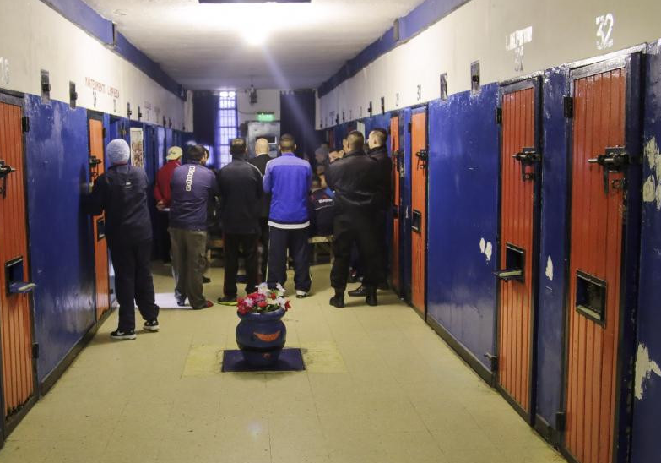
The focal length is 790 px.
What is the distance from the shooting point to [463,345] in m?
5.84

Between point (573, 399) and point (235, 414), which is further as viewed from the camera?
point (235, 414)

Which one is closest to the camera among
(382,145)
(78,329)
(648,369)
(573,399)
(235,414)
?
(648,369)

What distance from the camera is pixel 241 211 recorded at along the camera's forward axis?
7893 mm

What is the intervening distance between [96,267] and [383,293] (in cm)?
320

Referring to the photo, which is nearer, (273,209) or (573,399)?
(573,399)

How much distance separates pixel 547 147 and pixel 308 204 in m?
4.20

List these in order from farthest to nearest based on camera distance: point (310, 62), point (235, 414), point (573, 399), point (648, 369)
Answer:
1. point (310, 62)
2. point (235, 414)
3. point (573, 399)
4. point (648, 369)

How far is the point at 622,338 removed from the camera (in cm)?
325

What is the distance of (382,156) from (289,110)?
9837mm

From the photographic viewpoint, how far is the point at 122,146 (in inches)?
241

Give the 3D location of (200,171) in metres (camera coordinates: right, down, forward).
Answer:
(-1.24, -0.58, 7.44)

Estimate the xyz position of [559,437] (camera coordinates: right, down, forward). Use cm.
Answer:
(116, 105, 407)

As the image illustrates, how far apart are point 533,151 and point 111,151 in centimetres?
333

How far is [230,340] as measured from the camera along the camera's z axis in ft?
20.9

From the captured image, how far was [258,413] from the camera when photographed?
15.2 feet

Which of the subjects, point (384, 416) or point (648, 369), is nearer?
point (648, 369)

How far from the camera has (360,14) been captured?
7.56 m

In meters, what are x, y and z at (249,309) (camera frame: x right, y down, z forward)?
(-0.57, 0.55, 5.46)

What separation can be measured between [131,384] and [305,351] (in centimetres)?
144

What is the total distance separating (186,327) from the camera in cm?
681

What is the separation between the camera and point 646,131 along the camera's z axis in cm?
311

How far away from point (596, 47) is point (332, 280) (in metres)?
4.50
